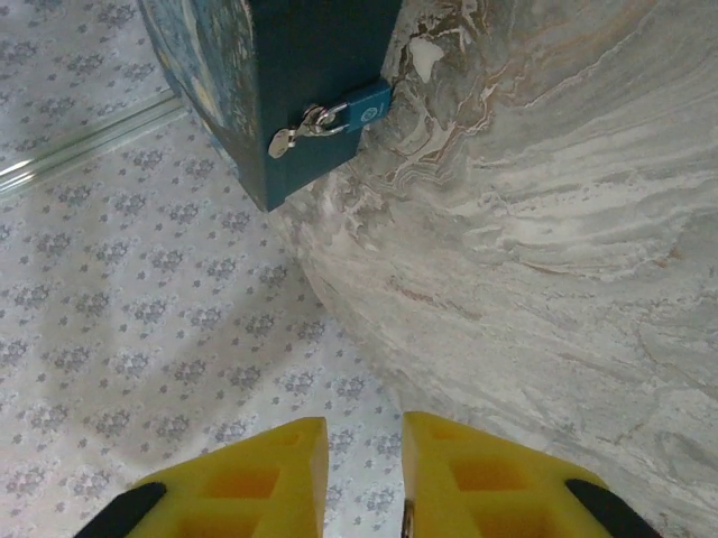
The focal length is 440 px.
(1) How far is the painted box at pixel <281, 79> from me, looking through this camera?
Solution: Depth: 18 cm.
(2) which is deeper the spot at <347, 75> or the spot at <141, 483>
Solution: The spot at <347, 75>.
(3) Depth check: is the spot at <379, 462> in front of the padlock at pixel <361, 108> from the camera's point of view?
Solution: no
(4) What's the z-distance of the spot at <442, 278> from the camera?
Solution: About 30 cm.
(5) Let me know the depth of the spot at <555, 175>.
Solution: Estimated at 17 cm.
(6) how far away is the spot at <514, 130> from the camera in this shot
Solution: It's 18 cm away.
